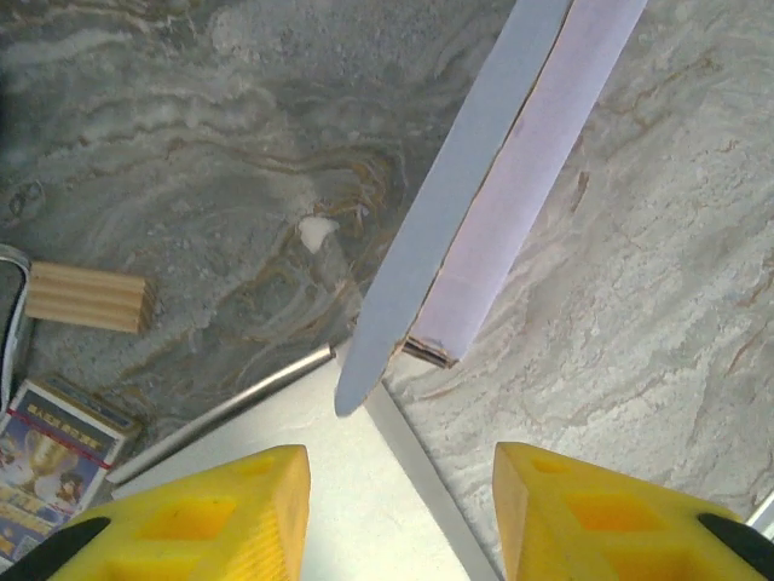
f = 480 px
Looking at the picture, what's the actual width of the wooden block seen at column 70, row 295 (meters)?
Approximately 0.028 m.
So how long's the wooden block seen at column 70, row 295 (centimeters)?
Approximately 6.1 cm.
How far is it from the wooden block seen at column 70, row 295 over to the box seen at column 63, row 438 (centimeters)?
Approximately 7.4 cm.
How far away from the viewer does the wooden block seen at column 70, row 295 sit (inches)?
Approximately 9.7 in.
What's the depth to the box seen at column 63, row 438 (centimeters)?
Approximately 24.2 cm.
